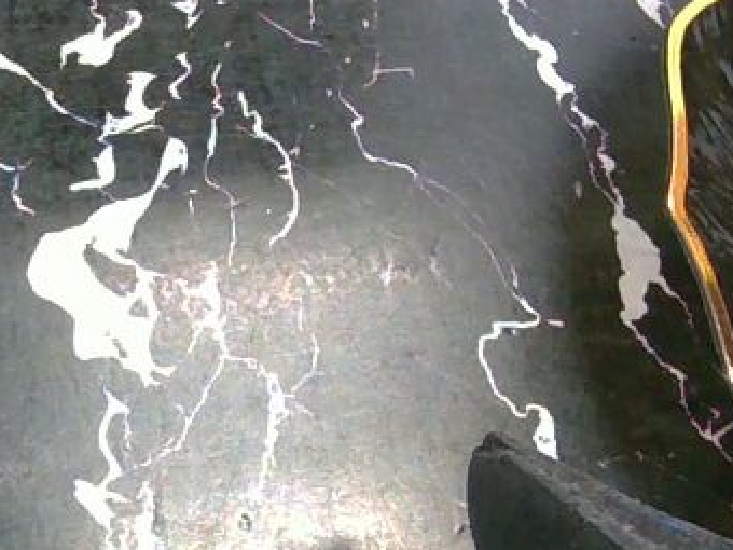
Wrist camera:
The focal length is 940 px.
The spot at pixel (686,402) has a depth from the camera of 8.6 in.
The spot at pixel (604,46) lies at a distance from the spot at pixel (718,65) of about 1.6 in.
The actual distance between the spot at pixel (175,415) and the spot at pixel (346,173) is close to 2.8 in.
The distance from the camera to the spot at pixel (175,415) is 7.3 in.
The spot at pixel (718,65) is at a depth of 8.8 in.
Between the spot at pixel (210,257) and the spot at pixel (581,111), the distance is 4.1 in.
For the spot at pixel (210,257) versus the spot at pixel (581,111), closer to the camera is the spot at pixel (210,257).
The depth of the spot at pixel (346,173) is 8.7 in.
